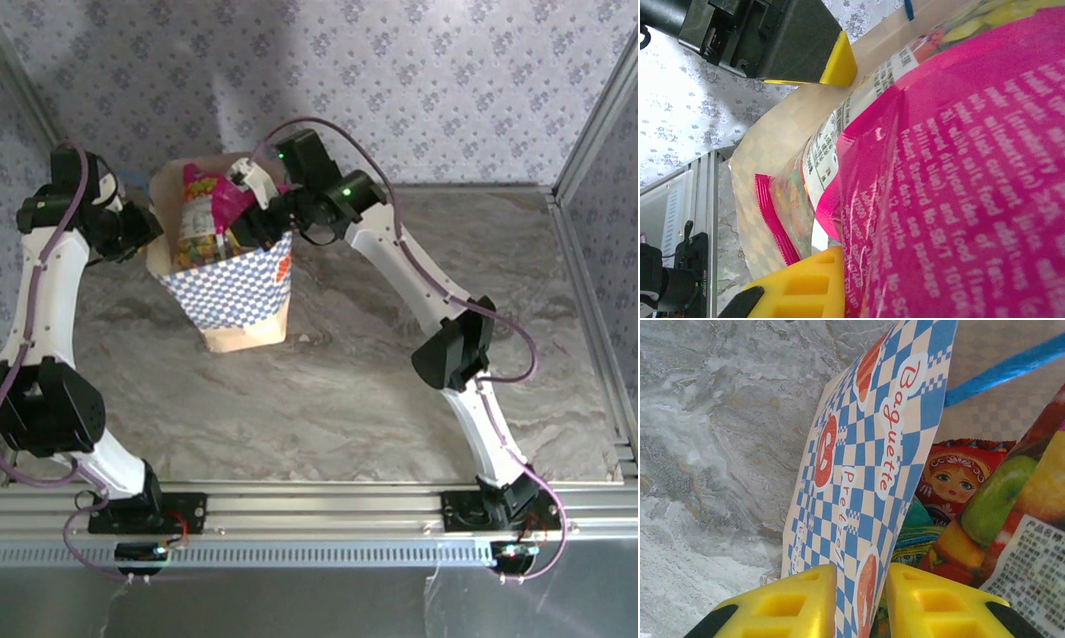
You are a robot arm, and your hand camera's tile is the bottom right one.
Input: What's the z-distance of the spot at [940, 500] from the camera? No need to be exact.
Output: roughly 0.25 m
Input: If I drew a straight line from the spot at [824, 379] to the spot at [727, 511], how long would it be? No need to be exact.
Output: roughly 0.20 m
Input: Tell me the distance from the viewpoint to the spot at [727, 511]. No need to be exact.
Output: roughly 0.29 m
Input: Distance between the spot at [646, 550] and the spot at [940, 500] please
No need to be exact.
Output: roughly 0.30 m
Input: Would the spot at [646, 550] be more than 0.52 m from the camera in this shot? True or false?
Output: false
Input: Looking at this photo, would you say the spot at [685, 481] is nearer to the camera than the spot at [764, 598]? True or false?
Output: false
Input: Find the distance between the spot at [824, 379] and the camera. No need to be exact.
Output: roughly 0.34 m
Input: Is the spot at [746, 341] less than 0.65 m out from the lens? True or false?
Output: true
